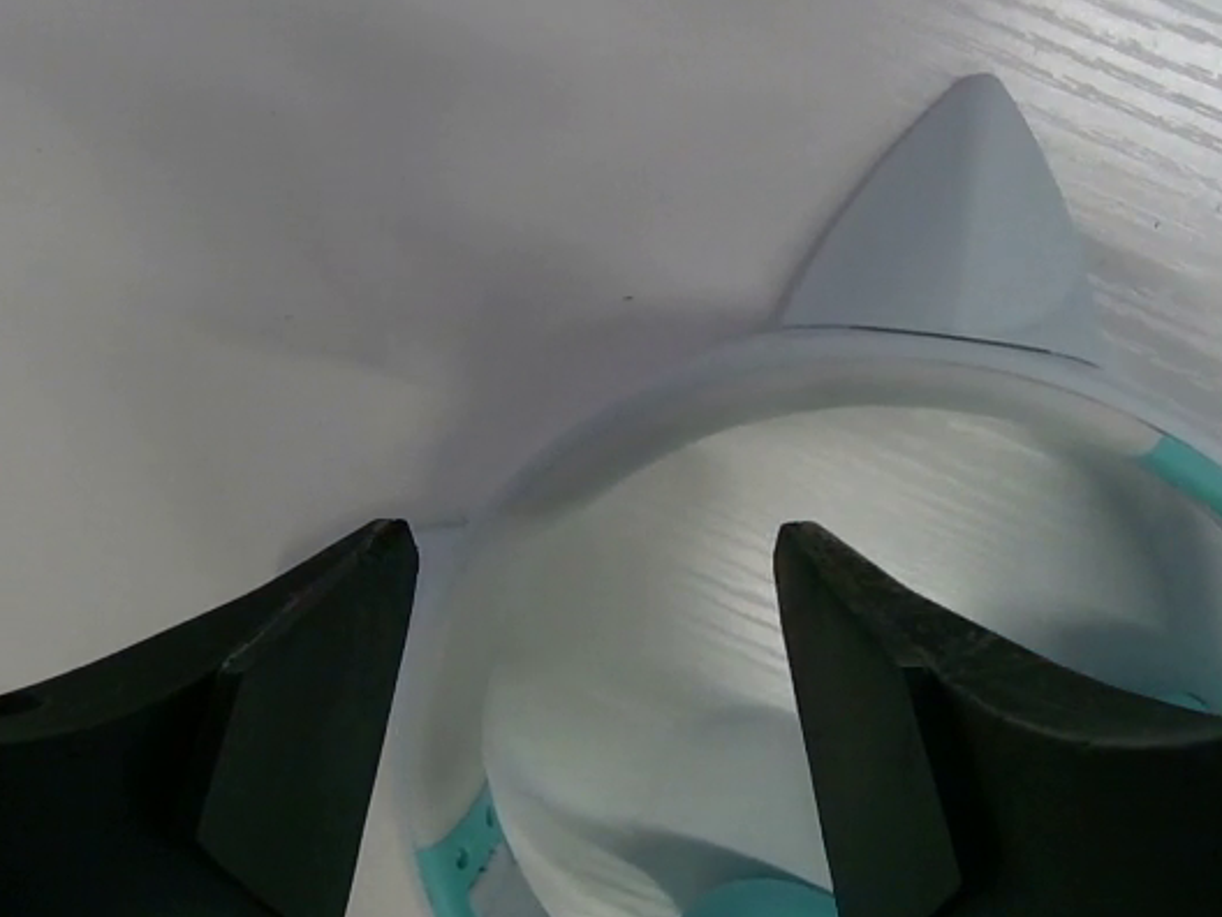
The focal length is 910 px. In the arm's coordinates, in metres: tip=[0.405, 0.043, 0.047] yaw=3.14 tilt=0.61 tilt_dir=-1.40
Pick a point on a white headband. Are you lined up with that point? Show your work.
White headband: pixel (896, 369)
Where the gripper would land if lowered vertically: (614, 477)
Error right in the image: about 0.051 m
Error up in the image: about 0.023 m
Image right, in the arm's axes = (cos(yaw), sin(yaw)) = (cos(3.14), sin(3.14)) = (-1.000, 0.002)
Image up, in the arm's axes = (-sin(yaw), cos(yaw)) = (-0.002, -1.000)
Move = error right * image right + error up * image up = 0.051 * (-1.000, 0.002) + 0.023 * (-0.002, -1.000) = (-0.051, -0.023) m
Target = tip + move = (0.405, 0.043) + (-0.051, -0.023) = (0.354, 0.020) m
Length of the move = sqrt((-0.051)^2 + (-0.023)^2) = 0.056 m
Lined up (within 0.02 m)? 0.056 >= 0.02, so no
